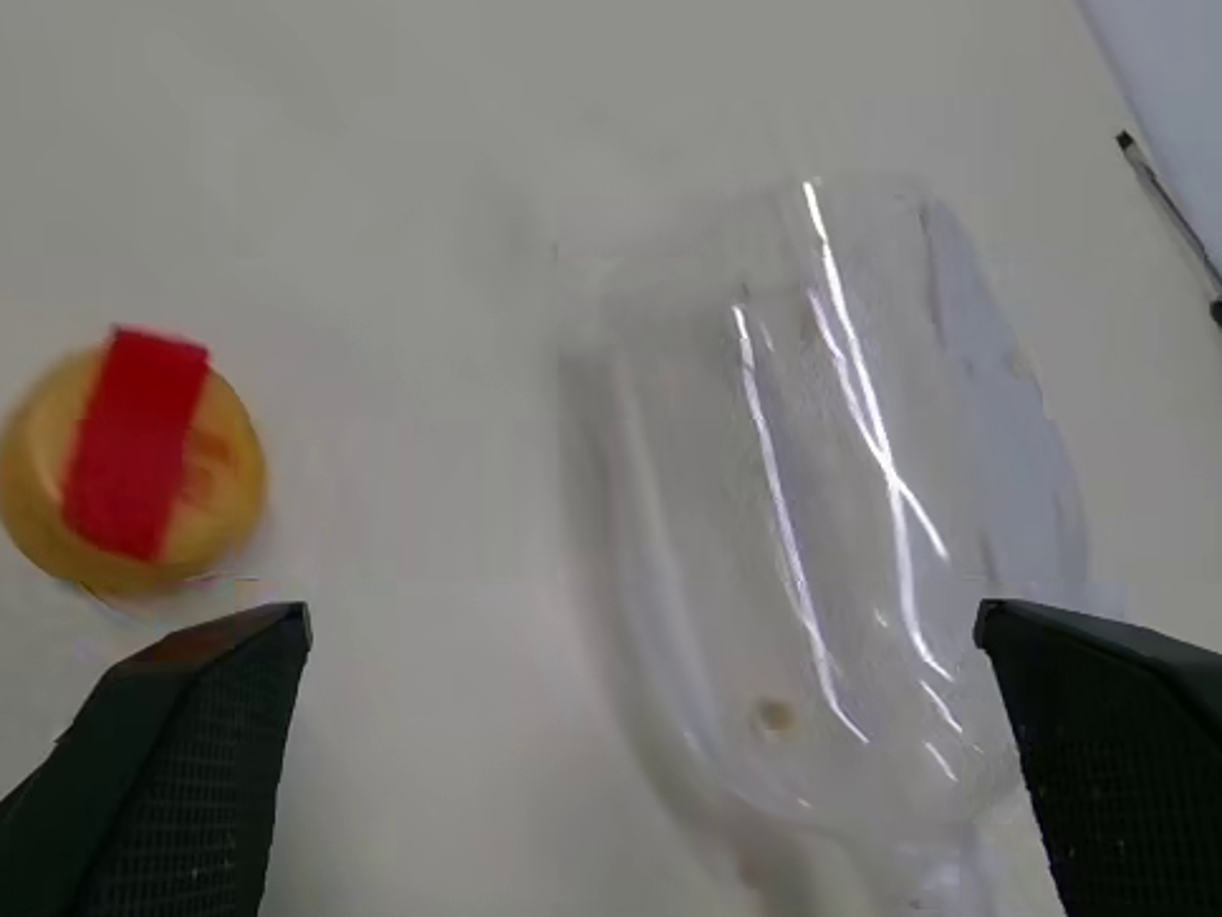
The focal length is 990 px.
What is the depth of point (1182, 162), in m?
0.52
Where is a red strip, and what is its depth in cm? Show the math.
Position in the image: (122, 478)
Edges: (78, 429), (183, 456)
Size in pixels = √((183 − 78)² + (456 − 429)²) = 108 px
Actual size ≈ 1.2 cm
Distance from the camera = focal length × actual size ÷ size in pixels = 990 × 1.2 ÷ 108 = 11.0 cm
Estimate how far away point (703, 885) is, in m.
0.16
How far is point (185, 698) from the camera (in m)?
0.07
